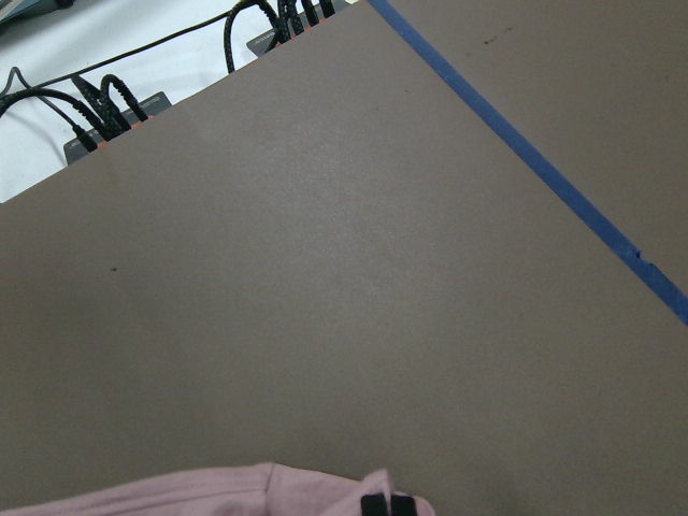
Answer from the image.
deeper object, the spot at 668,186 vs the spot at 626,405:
the spot at 668,186
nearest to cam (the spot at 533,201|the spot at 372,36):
the spot at 533,201
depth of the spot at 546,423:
8.3 inches
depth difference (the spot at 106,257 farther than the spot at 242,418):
1.6 inches
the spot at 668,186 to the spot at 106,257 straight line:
11.5 inches
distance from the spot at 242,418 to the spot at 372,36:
9.4 inches
